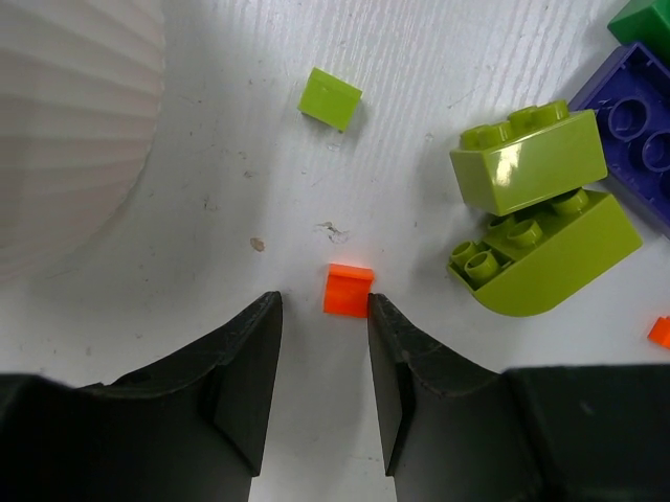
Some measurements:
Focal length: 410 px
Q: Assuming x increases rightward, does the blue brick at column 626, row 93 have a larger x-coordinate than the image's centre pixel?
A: yes
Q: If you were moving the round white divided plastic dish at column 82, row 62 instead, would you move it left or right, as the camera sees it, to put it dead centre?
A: right
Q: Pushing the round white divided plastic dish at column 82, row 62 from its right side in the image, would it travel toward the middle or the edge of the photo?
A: the edge
